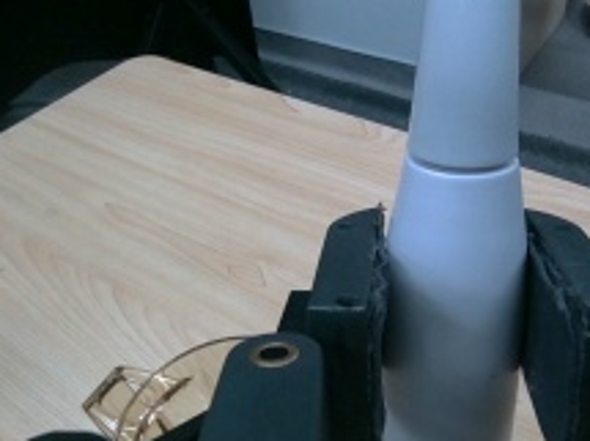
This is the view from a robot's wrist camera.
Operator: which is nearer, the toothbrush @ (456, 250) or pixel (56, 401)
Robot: The toothbrush @ (456, 250)
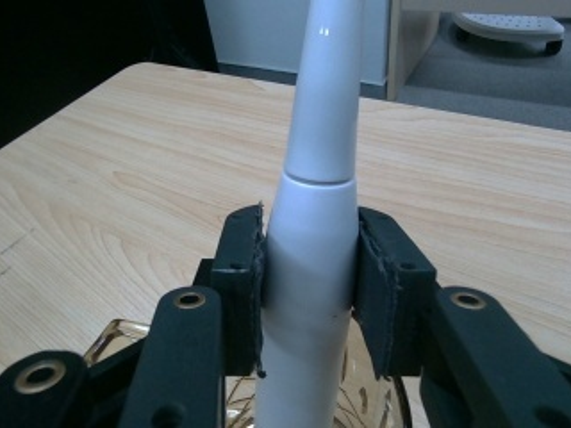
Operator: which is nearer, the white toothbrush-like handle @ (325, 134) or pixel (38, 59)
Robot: The white toothbrush-like handle @ (325, 134)
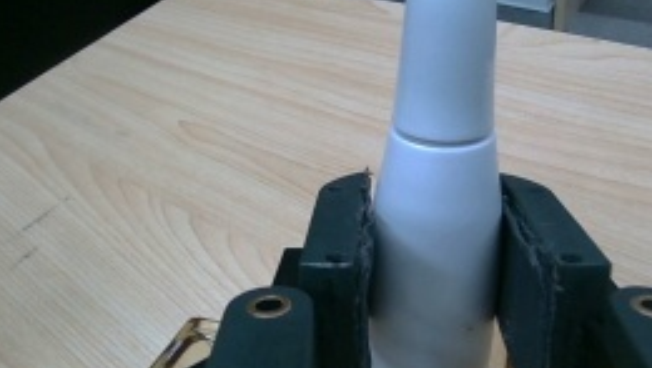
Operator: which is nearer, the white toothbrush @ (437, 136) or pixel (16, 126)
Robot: The white toothbrush @ (437, 136)
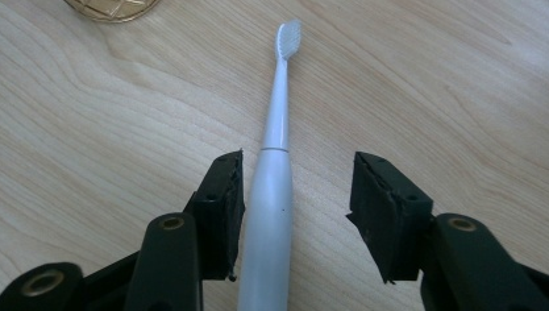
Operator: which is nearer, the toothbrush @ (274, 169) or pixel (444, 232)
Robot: Pixel (444, 232)
